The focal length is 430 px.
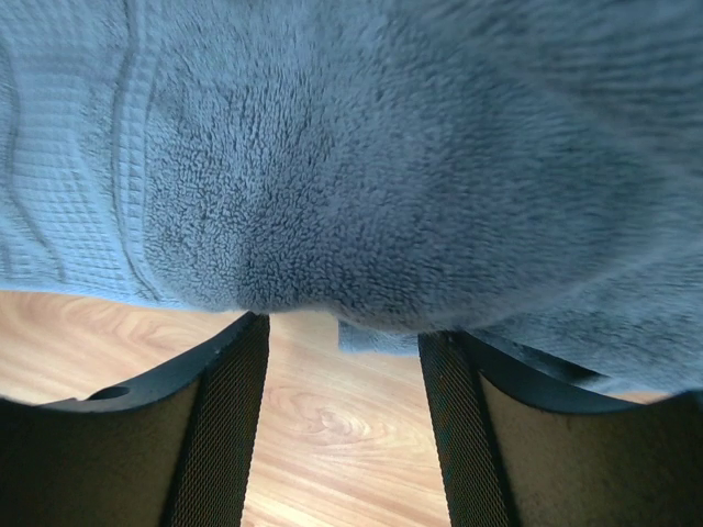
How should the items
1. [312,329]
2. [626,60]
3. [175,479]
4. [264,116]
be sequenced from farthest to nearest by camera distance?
[312,329] > [264,116] > [626,60] > [175,479]

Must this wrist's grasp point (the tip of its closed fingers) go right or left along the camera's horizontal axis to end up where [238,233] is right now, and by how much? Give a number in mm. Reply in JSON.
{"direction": "left", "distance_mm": 30}

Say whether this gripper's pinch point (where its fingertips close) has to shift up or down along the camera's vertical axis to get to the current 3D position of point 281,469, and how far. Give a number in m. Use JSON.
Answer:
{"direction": "down", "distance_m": 0.077}

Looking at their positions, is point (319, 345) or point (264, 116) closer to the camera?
point (264, 116)

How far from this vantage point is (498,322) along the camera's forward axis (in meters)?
0.123

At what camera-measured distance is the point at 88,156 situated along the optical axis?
0.128 meters

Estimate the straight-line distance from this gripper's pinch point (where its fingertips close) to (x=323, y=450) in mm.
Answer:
77

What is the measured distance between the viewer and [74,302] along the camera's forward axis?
0.552 ft

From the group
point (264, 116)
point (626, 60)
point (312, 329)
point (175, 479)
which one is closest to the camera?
point (175, 479)

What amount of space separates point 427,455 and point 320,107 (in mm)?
152

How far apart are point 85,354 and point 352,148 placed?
0.151m

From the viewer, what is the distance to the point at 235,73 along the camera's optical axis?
0.359 feet

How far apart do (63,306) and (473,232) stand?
0.530 ft

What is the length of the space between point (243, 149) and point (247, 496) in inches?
7.01

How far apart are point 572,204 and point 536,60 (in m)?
0.034

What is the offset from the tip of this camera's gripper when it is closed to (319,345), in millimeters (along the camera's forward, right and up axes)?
(15, -10, -12)

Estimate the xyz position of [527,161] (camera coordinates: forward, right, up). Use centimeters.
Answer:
(10.0, 4.3, 2.4)

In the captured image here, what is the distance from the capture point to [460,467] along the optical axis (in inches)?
3.78

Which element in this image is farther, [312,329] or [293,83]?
[312,329]

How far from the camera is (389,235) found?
0.110 m

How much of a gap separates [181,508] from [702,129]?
13.0 centimetres

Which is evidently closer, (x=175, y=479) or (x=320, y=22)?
(x=175, y=479)

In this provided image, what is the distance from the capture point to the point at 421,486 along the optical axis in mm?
194

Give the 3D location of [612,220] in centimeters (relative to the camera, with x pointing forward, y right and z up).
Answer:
(9.9, 6.3, 1.0)

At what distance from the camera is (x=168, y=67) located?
11.5 cm

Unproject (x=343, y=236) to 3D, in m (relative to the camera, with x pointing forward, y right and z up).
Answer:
(0.113, -0.001, 0.007)

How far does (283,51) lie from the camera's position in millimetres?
104
